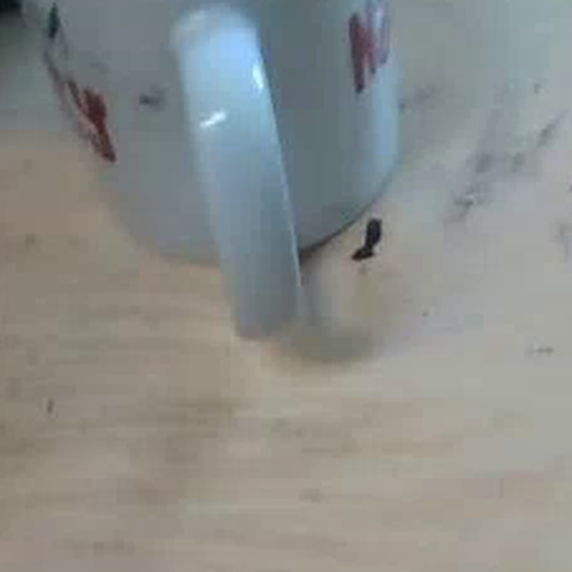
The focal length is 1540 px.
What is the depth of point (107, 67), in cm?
32.8
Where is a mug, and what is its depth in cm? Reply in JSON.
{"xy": [201, 29], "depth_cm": 30.8}
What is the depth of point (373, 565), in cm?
33.6
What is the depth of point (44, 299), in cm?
38.6
